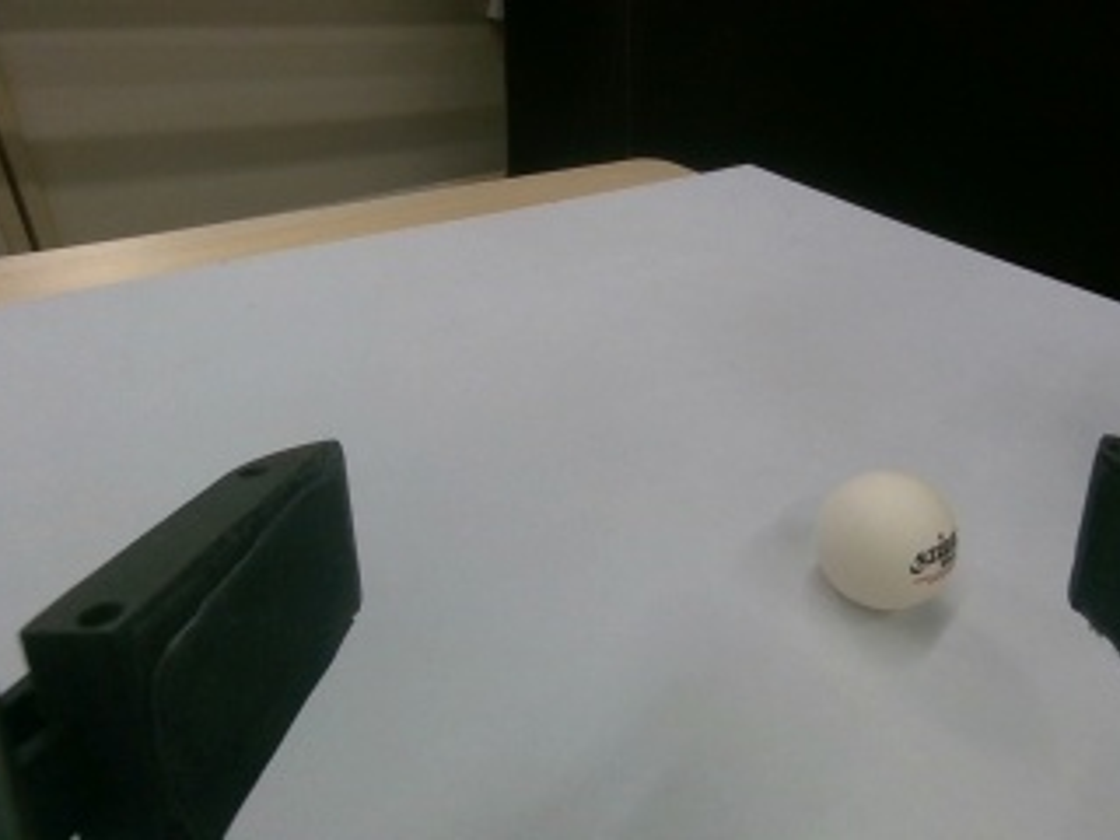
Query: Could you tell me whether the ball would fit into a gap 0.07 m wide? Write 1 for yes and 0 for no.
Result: 1
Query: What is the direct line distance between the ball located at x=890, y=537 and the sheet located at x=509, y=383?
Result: Measured in 3D, the distance from the ball to the sheet is 0.162 m.
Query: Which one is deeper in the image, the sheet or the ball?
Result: In this photo, of the ball and the sheet, the more distant one is the sheet.
